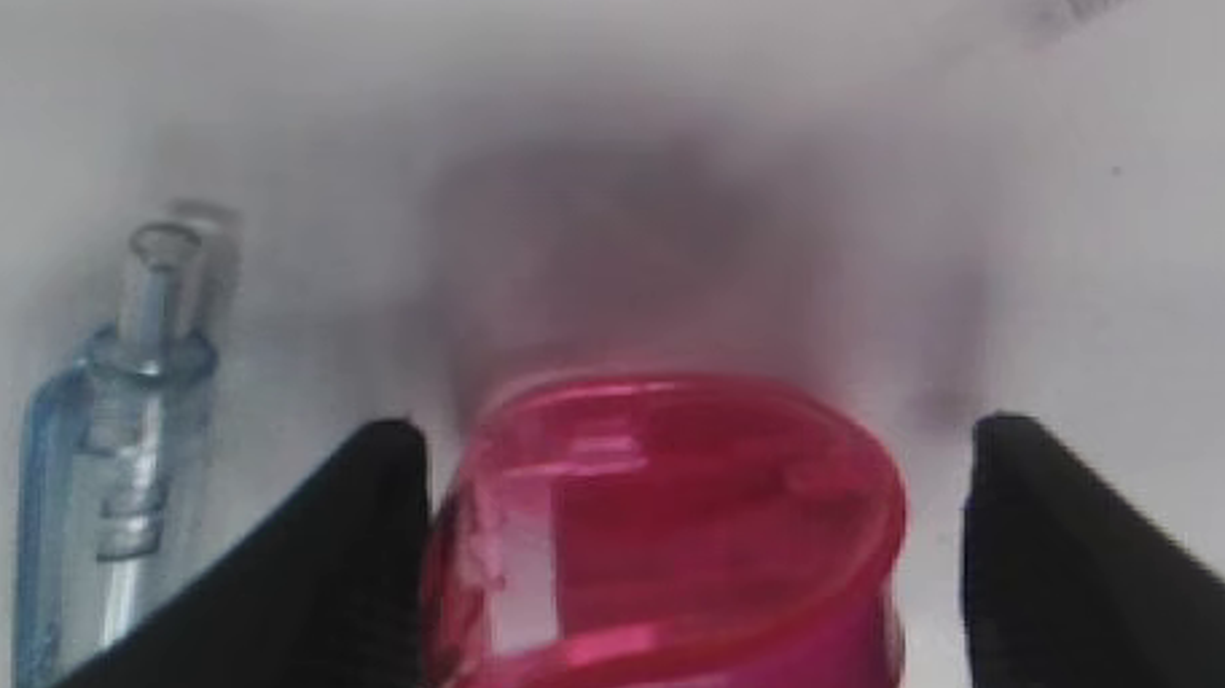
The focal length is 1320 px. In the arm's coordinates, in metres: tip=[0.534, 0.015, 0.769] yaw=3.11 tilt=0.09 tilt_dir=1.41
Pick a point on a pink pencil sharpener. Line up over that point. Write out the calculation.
Pink pencil sharpener: pixel (670, 587)
Where the gripper would land: (701, 512)
Gap right in the picture ~ -0.002 m
Gap up in the picture ~ 0.009 m, after correcting for the viewing angle (in raw pixels, the point is below the landing spot)
Picture right, in the arm's axes = (cos(yaw), sin(yaw)) = (cos(3.11), sin(3.11)) = (-1.000, 0.032)
Picture up, in the arm's axes = (-sin(yaw), cos(yaw)) = (-0.032, -1.000)
Move = gap right * picture right + gap up * picture up = -0.002 * (-1.000, 0.032) + 0.009 * (-0.032, -1.000) = (0.002, -0.009) m
Goal = tip + move = (0.534, 0.015) + (0.002, -0.009) = (0.536, 0.006) m
Distance to move = sqrt(0.002**2 + (-0.009)**2) = 0.009 m
Lined up to begin with (within 0.02 m)? 0.009 < 0.02, so yes
